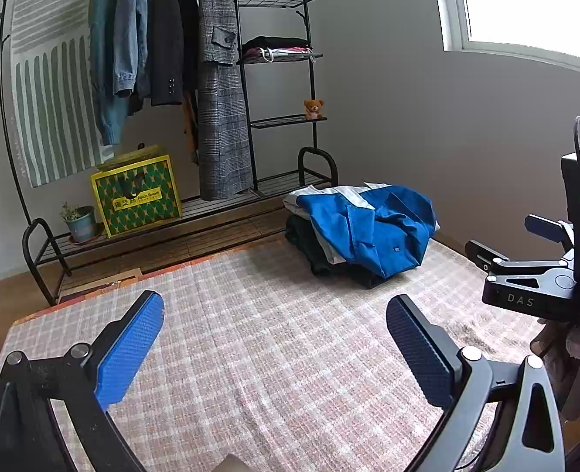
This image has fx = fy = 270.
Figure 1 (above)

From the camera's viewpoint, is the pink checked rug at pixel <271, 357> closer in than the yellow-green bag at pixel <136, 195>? yes
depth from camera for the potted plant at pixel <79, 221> 87.2cm
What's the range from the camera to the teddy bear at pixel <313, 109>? 119.3cm
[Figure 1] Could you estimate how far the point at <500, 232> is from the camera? 89.8cm
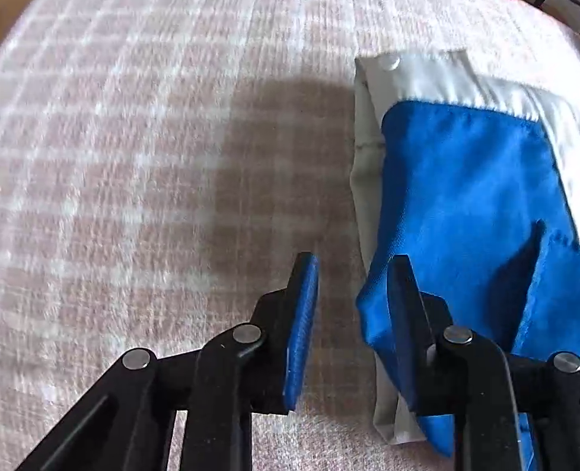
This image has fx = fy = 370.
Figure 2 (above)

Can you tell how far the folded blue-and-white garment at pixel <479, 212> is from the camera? 18.6cm
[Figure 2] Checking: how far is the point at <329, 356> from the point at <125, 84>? 24.9cm
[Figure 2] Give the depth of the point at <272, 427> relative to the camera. 19.4cm
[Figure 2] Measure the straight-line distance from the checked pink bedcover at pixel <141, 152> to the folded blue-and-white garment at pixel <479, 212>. 22.2cm
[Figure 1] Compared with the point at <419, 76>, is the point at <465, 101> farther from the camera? no
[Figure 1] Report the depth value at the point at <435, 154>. 110.5cm
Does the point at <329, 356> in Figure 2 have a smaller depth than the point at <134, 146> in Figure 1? yes
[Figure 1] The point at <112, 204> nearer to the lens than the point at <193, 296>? no
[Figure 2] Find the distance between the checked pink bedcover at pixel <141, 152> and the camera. 24.0cm
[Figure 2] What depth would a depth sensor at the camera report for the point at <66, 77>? 25.6cm
